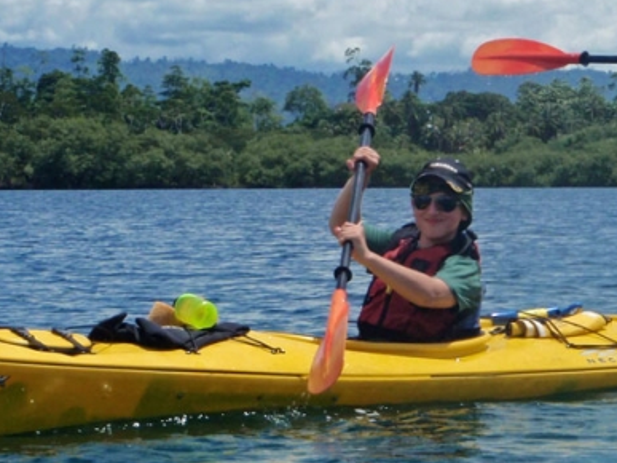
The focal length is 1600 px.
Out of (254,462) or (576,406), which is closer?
(254,462)

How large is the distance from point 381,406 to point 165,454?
4.09 ft

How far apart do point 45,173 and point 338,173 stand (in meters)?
11.1

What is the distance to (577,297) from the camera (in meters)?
13.8

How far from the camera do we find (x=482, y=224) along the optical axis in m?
30.9

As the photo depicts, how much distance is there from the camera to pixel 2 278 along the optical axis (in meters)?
16.5

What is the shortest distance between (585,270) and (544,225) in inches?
496

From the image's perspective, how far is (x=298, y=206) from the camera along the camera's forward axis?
135 feet

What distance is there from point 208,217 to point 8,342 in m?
27.4

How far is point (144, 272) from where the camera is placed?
17.6m

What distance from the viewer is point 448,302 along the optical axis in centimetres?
718

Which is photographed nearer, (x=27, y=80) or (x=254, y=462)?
(x=254, y=462)

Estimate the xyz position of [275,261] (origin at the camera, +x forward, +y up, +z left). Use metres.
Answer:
(18.89, -0.35, 0.39)

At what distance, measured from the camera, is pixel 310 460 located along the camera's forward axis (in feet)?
20.3

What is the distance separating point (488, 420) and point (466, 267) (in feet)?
2.35

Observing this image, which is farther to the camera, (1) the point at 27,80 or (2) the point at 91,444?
(1) the point at 27,80

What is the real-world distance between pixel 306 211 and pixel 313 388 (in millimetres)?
30974

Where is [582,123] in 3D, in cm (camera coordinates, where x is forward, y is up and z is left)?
(7754, 528, -1339)

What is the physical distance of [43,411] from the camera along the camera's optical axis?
21.9 ft

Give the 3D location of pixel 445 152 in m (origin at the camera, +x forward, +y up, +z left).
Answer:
(72.94, 3.61, -6.26)

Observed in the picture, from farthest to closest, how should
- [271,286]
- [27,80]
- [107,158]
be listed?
[27,80]
[107,158]
[271,286]

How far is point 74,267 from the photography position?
18196mm

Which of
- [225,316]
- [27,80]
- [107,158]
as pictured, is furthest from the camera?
[27,80]
